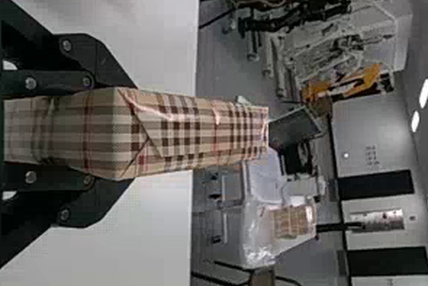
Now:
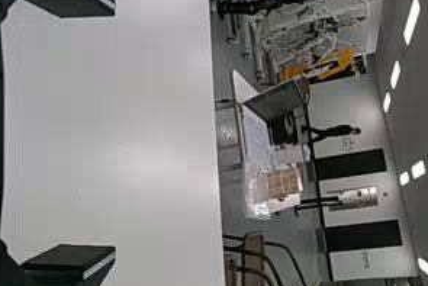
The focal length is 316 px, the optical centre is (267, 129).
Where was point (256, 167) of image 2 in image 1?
[259, 205]
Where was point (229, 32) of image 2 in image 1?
[250, 49]
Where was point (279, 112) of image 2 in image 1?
[293, 140]
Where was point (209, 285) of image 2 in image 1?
out of view
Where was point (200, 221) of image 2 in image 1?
out of view
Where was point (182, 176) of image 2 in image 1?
[126, 260]
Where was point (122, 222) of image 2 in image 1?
out of view
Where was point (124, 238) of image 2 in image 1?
out of view
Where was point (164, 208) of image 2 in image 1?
out of view
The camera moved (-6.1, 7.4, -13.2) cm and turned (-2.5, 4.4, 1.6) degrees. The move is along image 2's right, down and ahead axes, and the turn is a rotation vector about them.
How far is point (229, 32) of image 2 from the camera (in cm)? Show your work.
Same point in image 1: (250, 49)
Lens distortion: small
Corrected for the turn = (250, 49) rotated by (2.5, -4.4, -1.6) degrees = (223, 34)
Disparity in x = 223 − 229 = -6 px, too small to triangulate
Depth ≈ 373.4 cm
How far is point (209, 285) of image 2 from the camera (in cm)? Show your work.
Same point in image 1: out of view, so can't triangulate
Depth ≈ 53.3 cm
